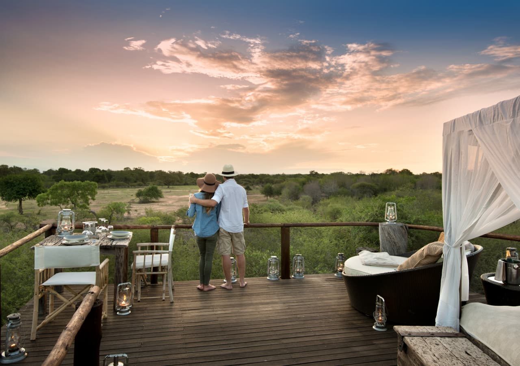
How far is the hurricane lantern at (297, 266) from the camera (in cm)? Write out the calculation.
Edges: (298, 254), (298, 278)
Physical size ≈ 40.1 cm
Size in the image = 278 − 254 = 24 px
Focal length ≈ 350 px
Depth = focal length × physical size ÷ size in the image = 350 × 40.1 ÷ 24 = 584.8 cm
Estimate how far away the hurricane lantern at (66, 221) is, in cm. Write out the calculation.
Edges: (65, 208), (63, 236)
Physical size ≈ 34.1 cm
Size in the image = √((65 − 63)² + (236 − 208)²) = 28 px
Depth = focal length × physical size ÷ size in the image = 350 × 34.1 ÷ 28 = 426.2 cm
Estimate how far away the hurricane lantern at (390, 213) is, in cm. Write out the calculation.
Edges: (390, 202), (390, 223)
Physical size ≈ 33.0 cm
Size in the image = 223 − 202 = 21 px
Depth = focal length × physical size ÷ size in the image = 350 × 33.0 ÷ 21 = 550.0 cm
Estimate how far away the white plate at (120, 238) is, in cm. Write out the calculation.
Edges: (107, 237), (130, 235)
Physical size ≈ 28.5 cm
Size in the image = √((130 − 107)² + (237 − 235)²) = 23 px
Depth = focal length × physical size ÷ size in the image = 350 × 28.5 ÷ 23 = 433.7 cm
